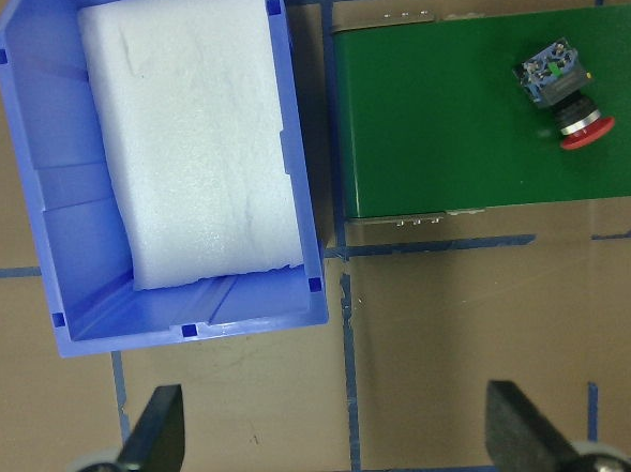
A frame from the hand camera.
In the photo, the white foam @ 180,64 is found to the left of the gripper.
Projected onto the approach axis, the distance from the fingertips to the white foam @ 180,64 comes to 29.8 cm.
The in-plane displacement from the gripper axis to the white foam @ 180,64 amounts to 11.3 cm left and 15.9 cm up.
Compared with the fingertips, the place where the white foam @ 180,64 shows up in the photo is higher.
